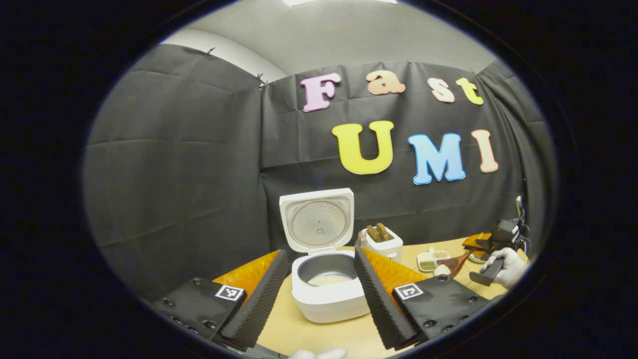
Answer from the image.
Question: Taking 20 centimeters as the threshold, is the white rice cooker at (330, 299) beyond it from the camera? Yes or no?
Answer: Yes.

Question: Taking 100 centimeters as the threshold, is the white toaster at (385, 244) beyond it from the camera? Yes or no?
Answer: No.

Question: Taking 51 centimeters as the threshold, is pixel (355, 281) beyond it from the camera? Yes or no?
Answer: No.

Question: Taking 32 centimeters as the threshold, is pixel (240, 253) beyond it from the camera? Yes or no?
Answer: Yes.

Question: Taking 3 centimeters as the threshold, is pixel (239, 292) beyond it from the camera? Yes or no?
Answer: Yes.

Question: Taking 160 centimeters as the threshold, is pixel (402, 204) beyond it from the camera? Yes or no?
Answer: No.

